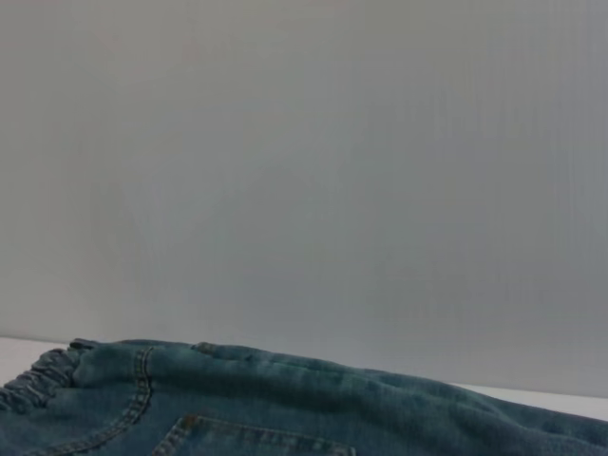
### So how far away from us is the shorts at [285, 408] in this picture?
34.5 cm.

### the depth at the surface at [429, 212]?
36.7 cm.

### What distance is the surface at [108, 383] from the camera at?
38.0 cm.

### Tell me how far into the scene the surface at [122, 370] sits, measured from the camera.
38.0 cm.

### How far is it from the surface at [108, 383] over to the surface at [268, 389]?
11.0 cm.

